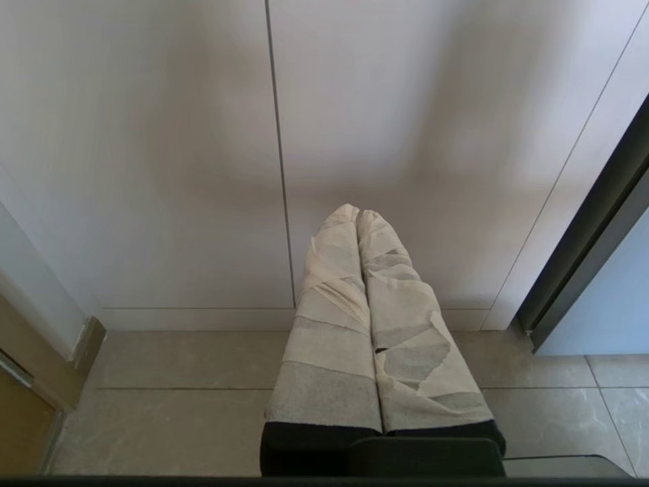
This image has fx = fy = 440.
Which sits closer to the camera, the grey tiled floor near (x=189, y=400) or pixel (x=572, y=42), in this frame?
Pixel (x=572, y=42)

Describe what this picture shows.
A gripper with two fingers wrapped in pale tape points towards plain white cabinet panels above a tiled floor, with a wooden edge on the left and a grey panel on the right.

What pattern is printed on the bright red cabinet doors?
The doors are white and plain.

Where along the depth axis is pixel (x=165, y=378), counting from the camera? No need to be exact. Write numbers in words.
One hundred four centimetres

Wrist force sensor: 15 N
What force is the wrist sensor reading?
15 N

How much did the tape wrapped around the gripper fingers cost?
The photo can't show what the tape cost.

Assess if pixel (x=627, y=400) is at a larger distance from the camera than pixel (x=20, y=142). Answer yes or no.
Yes

